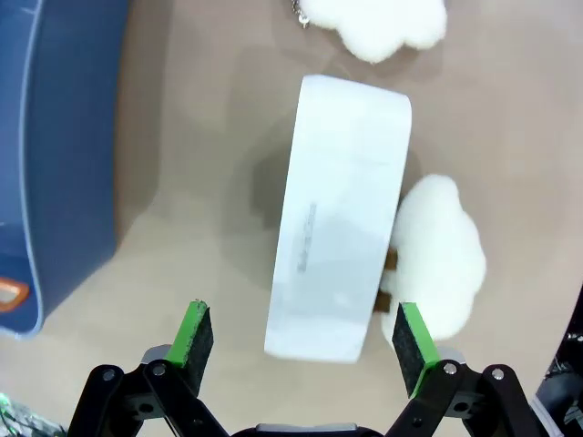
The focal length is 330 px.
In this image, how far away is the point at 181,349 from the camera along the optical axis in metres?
0.103

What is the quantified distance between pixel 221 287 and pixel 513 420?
7.60 inches

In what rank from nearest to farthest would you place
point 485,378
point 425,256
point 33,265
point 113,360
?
point 485,378 < point 33,265 < point 425,256 < point 113,360

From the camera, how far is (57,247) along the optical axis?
0.140m

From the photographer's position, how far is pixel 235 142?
19.9cm

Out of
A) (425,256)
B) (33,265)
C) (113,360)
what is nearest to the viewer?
(33,265)

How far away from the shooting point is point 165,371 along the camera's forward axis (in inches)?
3.50

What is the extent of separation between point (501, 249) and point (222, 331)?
0.212 metres

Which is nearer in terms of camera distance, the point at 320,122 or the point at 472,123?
the point at 320,122

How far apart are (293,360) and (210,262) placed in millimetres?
96

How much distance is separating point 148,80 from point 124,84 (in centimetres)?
1.9

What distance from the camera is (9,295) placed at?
0.169m

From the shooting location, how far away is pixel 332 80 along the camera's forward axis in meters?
0.129

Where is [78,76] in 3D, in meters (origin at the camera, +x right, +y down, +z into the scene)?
(-0.115, -0.079, 0.140)

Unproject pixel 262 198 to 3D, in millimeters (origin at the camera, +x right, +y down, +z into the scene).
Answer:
(-19, -15, 207)

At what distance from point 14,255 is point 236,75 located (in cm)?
24.8

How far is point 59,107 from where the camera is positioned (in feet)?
0.424

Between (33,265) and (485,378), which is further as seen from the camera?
(33,265)

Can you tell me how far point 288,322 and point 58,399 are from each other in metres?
0.337

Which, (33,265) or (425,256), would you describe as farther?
(425,256)

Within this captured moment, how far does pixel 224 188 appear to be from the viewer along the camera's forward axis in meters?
0.207

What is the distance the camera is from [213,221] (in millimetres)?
212

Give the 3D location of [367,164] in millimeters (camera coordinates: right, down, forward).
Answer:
(30, -24, 130)
